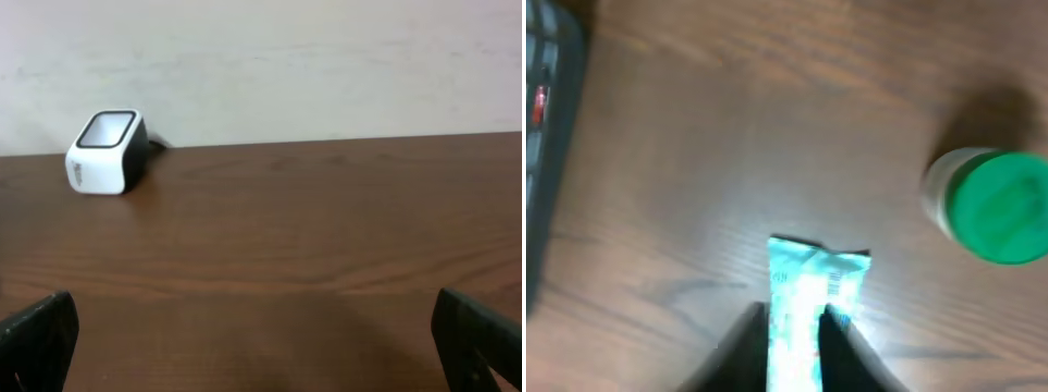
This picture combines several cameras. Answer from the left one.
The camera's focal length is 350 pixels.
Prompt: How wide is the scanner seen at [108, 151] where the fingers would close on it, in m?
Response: 0.116 m

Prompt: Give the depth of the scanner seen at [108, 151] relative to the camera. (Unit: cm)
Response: 45.9 cm

